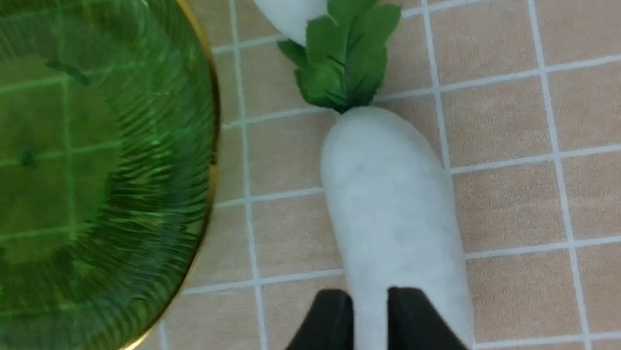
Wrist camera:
The picture puts the spot at pixel [564, 60] at a depth of 10 inches.
From the lens, the spot at pixel [26, 63] is about 11 inches away.
The spot at pixel [4, 210] and the spot at pixel [403, 177] differ in depth, and the closer of them is the spot at pixel [403, 177].
